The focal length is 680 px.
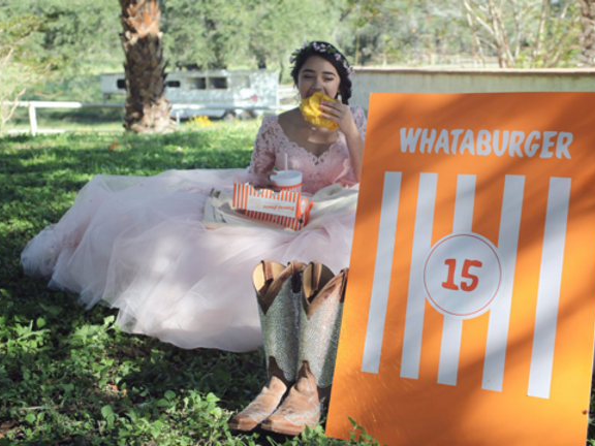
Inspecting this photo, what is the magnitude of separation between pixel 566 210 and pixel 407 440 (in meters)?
0.86

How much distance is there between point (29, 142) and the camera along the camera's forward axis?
951 centimetres

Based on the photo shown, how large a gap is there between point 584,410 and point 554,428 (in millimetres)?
104

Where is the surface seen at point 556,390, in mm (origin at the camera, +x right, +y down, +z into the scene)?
(758, 492, 1979)

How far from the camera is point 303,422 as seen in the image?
7.37ft

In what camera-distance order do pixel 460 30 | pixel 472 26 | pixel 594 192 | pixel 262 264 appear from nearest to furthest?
pixel 594 192 < pixel 262 264 < pixel 472 26 < pixel 460 30

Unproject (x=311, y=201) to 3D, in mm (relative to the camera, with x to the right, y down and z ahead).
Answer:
(74, -112, 3603)

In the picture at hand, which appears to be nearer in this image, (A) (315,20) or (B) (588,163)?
(B) (588,163)

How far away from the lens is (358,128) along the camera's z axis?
12.4ft

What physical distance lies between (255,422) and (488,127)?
1.21 meters

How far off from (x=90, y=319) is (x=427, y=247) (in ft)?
6.33

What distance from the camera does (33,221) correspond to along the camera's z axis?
5.20 m

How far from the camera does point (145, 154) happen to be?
8.36 metres

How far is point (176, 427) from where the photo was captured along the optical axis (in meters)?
2.37

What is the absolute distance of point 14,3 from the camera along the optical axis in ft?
79.7

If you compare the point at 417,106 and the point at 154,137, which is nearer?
the point at 417,106

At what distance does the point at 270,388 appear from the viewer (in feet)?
7.76

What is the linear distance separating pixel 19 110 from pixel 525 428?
2665 centimetres

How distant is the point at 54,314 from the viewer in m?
3.42

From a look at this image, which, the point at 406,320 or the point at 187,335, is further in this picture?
the point at 187,335

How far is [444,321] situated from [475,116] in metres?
0.66

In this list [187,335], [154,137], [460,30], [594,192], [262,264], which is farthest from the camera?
[460,30]

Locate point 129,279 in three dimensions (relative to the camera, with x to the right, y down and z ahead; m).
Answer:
(-0.84, 0.28, 3.45)
